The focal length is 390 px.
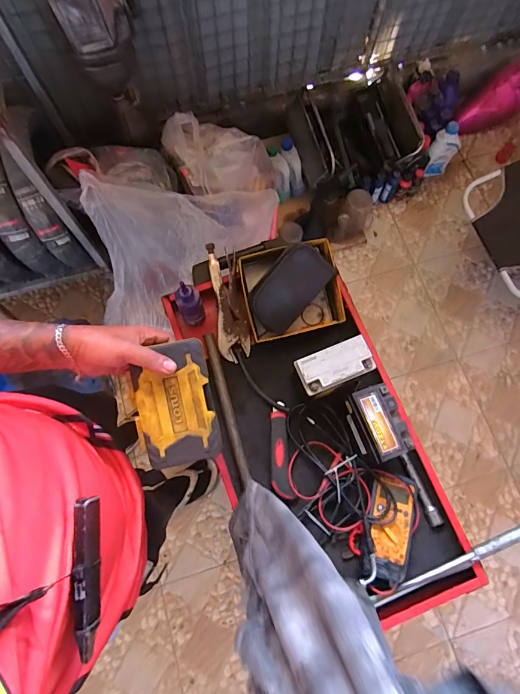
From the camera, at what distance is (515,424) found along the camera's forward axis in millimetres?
1375

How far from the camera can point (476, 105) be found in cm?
162.6

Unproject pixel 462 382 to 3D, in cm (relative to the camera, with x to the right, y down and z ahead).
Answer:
(74.5, 12.9, 143.8)

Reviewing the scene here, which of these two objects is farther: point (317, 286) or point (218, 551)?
point (218, 551)

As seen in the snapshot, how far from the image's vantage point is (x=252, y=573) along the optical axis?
1.606 feet

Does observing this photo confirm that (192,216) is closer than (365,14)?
Yes

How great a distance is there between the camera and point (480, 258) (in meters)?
1.56

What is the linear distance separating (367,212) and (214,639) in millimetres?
1532

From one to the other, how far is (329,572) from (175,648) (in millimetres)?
1136

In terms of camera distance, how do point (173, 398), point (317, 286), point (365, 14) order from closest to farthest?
1. point (173, 398)
2. point (317, 286)
3. point (365, 14)

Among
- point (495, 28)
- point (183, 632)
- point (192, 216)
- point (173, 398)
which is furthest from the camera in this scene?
point (495, 28)

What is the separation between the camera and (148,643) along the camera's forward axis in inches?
46.80

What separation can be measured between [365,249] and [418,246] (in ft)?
0.74

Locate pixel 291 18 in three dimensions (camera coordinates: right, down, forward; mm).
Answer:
(104, -1087, 1294)

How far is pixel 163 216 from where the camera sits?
1052mm

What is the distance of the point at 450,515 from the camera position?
0.64m

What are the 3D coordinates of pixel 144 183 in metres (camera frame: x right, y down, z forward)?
(-0.311, -0.439, 1.049)

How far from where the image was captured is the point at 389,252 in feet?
5.17

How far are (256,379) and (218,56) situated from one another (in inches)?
47.60

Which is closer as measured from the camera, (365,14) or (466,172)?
(365,14)

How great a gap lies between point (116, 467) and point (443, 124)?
1645 millimetres

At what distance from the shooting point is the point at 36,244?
3.568 feet

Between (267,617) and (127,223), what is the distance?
95.7cm
